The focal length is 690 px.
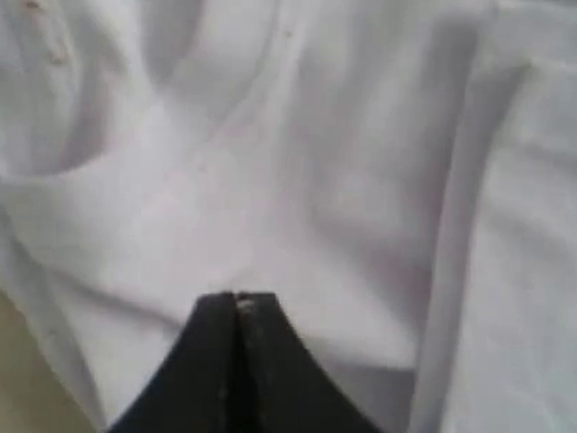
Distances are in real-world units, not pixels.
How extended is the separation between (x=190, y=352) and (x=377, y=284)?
10.1 cm

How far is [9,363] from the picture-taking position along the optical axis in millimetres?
187

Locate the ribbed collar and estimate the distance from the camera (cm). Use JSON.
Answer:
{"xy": [239, 9], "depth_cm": 16.8}

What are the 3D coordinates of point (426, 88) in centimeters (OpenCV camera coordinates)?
(3.6, -3.4, 18.3)

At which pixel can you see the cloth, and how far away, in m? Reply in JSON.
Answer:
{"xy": [370, 208], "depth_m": 0.187}

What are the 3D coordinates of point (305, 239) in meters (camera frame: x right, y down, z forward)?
(0.004, 0.006, 0.188)

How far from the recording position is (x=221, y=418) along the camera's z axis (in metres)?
0.080

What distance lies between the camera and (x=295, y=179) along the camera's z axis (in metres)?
0.187

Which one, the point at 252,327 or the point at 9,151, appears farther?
the point at 9,151

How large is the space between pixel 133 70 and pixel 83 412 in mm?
95

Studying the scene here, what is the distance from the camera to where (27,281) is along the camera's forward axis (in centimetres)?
18.5

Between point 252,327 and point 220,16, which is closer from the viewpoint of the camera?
point 252,327

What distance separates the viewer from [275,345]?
0.097 metres

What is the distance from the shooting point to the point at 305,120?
18.5 cm

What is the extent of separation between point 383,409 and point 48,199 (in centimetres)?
10.4

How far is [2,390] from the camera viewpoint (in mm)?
187

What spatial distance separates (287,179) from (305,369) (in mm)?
100

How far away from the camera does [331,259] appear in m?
0.188
